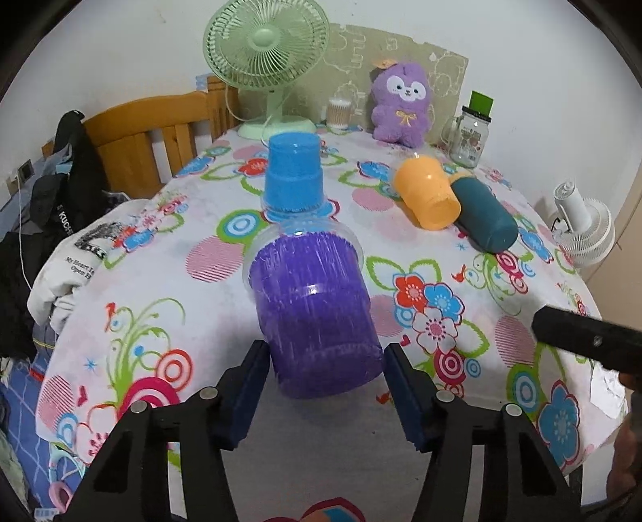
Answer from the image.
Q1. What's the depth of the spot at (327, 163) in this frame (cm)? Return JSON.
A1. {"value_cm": 37.6}

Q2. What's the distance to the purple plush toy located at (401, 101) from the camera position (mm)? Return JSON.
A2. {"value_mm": 440}

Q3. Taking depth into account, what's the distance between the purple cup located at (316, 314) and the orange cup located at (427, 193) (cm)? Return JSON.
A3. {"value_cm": 20.5}

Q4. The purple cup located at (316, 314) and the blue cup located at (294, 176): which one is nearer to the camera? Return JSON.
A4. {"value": "purple cup"}

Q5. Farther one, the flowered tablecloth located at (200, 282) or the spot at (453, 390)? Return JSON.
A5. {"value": "flowered tablecloth located at (200, 282)"}

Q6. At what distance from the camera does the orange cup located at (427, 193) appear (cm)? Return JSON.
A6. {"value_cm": 24.4}

